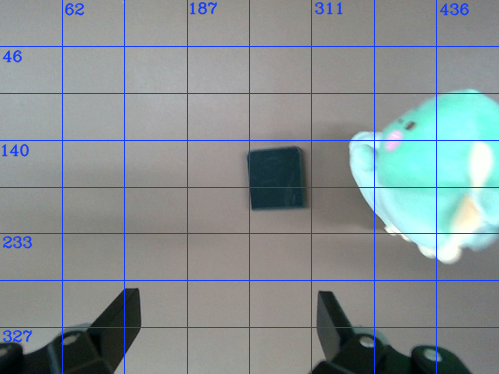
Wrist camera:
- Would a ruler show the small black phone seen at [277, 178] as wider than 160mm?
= No.
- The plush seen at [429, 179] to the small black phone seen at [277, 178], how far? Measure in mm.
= 208
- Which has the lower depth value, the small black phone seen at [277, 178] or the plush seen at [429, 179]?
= plush
